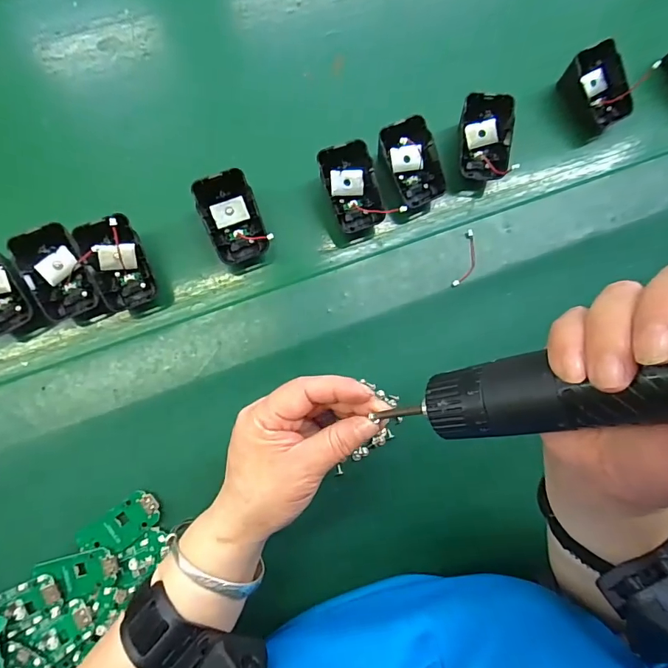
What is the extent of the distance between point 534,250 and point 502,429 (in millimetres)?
250

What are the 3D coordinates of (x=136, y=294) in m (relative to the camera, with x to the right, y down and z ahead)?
(-0.161, -0.032, 0.360)

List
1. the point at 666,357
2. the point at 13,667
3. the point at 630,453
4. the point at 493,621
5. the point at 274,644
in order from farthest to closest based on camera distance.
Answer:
1. the point at 13,667
2. the point at 274,644
3. the point at 493,621
4. the point at 630,453
5. the point at 666,357

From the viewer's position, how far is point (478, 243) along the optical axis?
38.6 cm

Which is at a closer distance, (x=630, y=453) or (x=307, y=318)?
(x=630, y=453)

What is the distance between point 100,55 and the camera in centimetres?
49.9

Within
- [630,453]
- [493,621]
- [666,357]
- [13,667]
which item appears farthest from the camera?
[13,667]

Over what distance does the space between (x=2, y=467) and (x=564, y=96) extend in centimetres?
57.4

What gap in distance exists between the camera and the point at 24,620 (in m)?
0.321

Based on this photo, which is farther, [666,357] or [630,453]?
[630,453]

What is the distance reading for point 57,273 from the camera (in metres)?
0.351

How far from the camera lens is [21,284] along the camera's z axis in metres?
0.336

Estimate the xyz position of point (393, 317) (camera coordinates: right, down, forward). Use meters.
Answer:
(0.050, -0.014, 0.372)

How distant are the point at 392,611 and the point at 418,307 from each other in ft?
0.743

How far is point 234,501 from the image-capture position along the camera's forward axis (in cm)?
24.9

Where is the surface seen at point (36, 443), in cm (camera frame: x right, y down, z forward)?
(-23.1, 8.5, 34.1)

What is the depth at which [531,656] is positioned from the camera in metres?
0.220

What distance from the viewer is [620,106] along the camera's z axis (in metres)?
0.400

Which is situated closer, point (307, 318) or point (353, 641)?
point (353, 641)

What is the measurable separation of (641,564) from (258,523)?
0.198 meters

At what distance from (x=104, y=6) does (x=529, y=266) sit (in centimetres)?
51.3

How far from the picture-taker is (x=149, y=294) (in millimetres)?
361

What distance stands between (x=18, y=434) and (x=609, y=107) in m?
0.579
